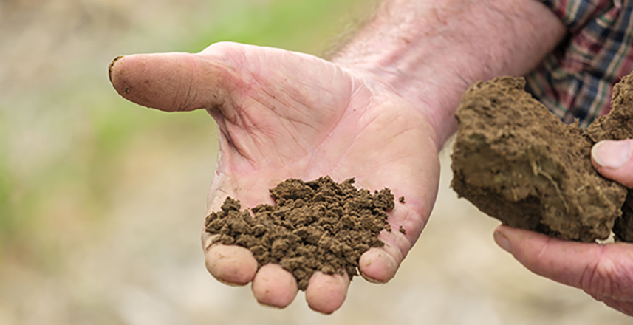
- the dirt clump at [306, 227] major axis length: 7.2 cm
